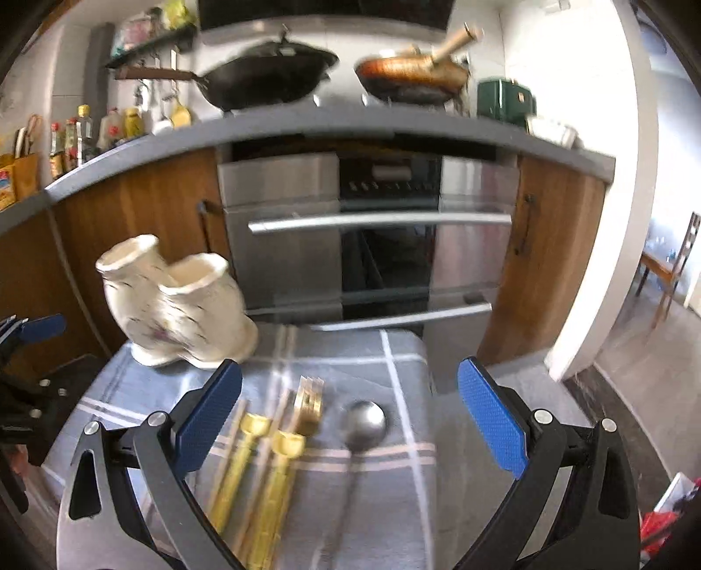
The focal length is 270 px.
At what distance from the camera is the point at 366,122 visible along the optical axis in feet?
1.179

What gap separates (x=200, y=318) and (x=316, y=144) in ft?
1.328

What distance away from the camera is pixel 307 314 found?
55.2 centimetres

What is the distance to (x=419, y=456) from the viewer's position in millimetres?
198

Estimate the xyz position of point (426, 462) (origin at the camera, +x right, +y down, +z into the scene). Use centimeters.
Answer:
(6.9, 15.2, 19.2)

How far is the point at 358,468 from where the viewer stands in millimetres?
193

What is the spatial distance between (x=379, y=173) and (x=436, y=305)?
32.6 centimetres

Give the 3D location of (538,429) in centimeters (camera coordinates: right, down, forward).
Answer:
(5.7, 4.2, 5.6)

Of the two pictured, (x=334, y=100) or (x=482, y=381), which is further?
(x=334, y=100)

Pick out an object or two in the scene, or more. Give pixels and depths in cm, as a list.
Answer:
- black wok (267, 83): 46.5 cm
- steel oven (377, 246): 50.5 cm
- frying pan (412, 75): 47.7 cm
- steel spoon (364, 421): 23.5 cm
- gold fork (309, 404): 24.6 cm

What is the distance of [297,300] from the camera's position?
0.539 metres

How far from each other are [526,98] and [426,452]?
113.1 cm

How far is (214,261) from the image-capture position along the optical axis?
0.275 meters

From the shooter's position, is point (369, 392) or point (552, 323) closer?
point (369, 392)

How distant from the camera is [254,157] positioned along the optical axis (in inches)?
16.10

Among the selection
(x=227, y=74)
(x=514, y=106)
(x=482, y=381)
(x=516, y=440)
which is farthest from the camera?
(x=514, y=106)

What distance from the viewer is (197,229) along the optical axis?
428mm

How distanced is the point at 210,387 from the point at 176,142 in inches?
16.51
